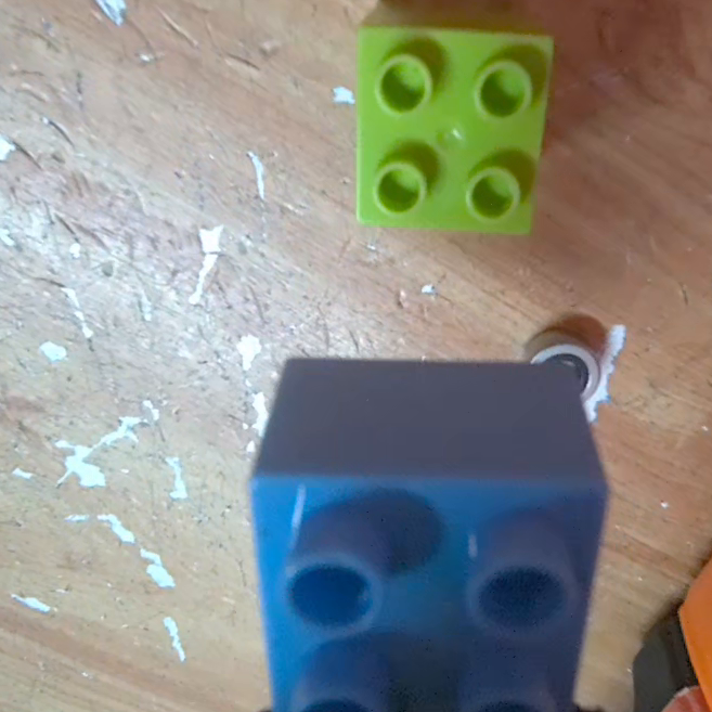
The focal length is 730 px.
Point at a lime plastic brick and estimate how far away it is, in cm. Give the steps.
Pixel: (453, 89)
Edges: (358, 120), (542, 135)
Apparent size = sqrt((542 - 358)^2 + (135 - 120)^2) = 185 px
Actual size ≈ 3.1 cm
Distance from the camera = focal length * actual size / apparent size = 730 * 3.1 / 185 = 12.2 cm
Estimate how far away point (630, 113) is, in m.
0.16
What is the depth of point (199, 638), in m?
0.24
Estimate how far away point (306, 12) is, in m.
0.15
